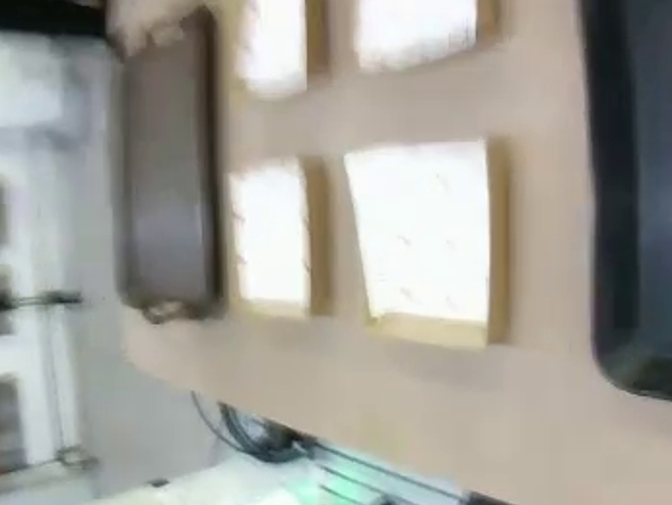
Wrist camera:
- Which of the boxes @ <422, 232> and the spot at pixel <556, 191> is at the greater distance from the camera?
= boxes @ <422, 232>
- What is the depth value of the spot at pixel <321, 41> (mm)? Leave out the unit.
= 617
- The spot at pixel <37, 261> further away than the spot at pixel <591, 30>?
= Yes.
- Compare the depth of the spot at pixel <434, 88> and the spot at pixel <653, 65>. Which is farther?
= spot at pixel <434, 88>
